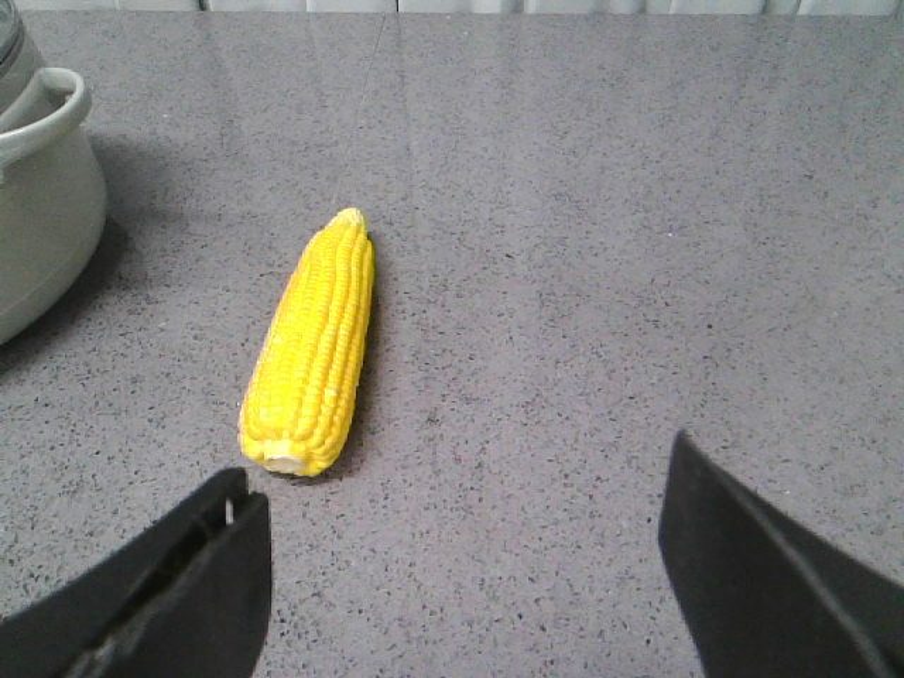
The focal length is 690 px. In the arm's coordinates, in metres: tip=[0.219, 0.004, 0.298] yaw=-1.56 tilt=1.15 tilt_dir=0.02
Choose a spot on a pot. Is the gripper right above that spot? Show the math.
Pot: at (51, 180)
Where the gripper would land: below the picture
Error right in the picture ≈ -0.215 m
Error up in the picture ≈ 0.257 m
Picture right, in the arm's axes = (cos(yaw), sin(yaw)) = (cos(-1.56), sin(-1.56)) = (0.011, -1.000)
Picture up, in the arm's axes = (-sin(yaw), cos(yaw)) = (1.000, 0.011)
Move = error right × picture right + error up × picture up = -0.215 × (0.011, -1.000) + 0.257 × (1.000, 0.011) = (0.255, 0.218) m
Goal = tip + move = (0.219, 0.004) + (0.255, 0.218) = (0.474, 0.222) m
Length of the move = √(0.255² + 0.218²) = 0.335 m
Lined up (within 0.02 m)? 0.335 ≥ 0.02, so no
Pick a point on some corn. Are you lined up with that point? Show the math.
Corn: at (300, 399)
Where the gripper would land: below the picture
Error right in the picture ≈ -0.076 m
Error up in the picture ≈ 0.140 m
Picture right, in the arm's axes = (cos(yaw), sin(yaw)) = (cos(-1.56), sin(-1.56)) = (0.011, -1.000)
Picture up, in the arm's axes = (-sin(yaw), cos(yaw)) = (1.000, 0.011)
Move = error right × picture right + error up × picture up = -0.076 × (0.011, -1.000) + 0.140 × (1.000, 0.011) = (0.139, 0.078) m
Goal = tip + move = (0.219, 0.004) + (0.139, 0.078) = (0.358, 0.082) m
Length of the move = √(0.139² + 0.078²) = 0.159 m
Lined up (within 0.02 m)? 0.159 ≥ 0.02, so no
